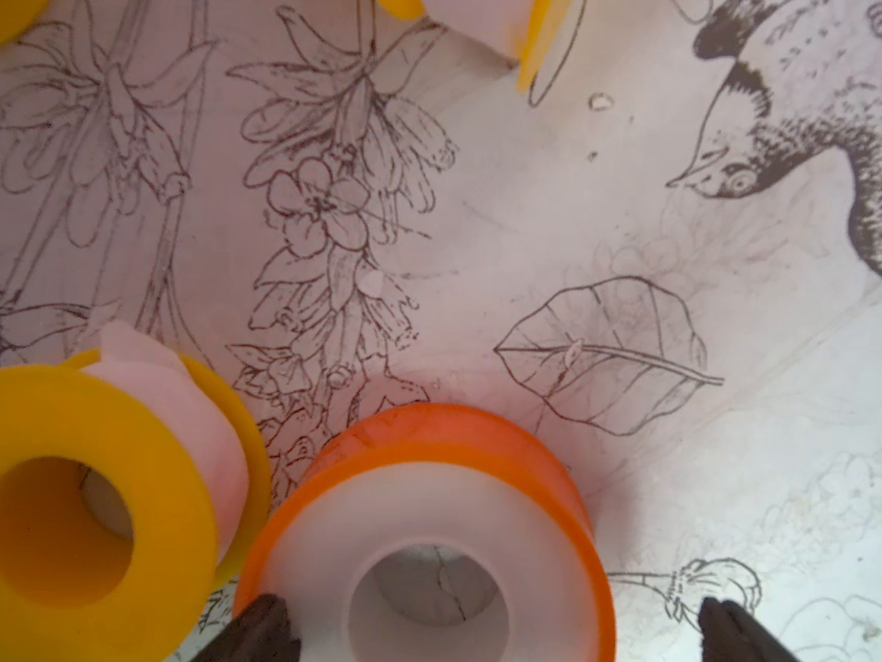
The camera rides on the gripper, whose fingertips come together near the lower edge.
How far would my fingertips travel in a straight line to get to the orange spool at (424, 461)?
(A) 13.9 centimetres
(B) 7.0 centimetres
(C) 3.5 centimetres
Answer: C
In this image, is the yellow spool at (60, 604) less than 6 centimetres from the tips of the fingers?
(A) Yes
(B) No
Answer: B
